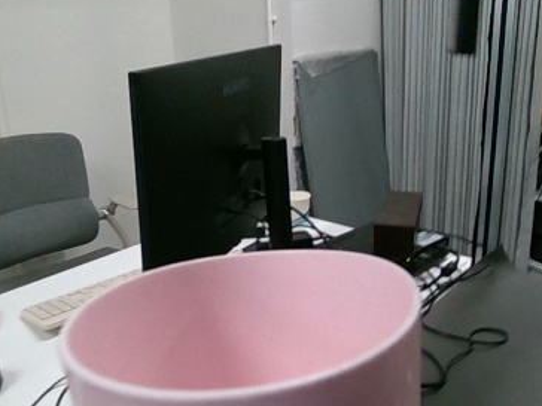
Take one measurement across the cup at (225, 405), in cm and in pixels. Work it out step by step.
Actual size ≈ 5.8 cm
Edge pixels: (75, 405), (419, 405)
Size in pixels = 419 - 75 = 344 px
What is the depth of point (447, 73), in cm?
236.0
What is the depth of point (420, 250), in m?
1.19
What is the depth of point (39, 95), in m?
2.19
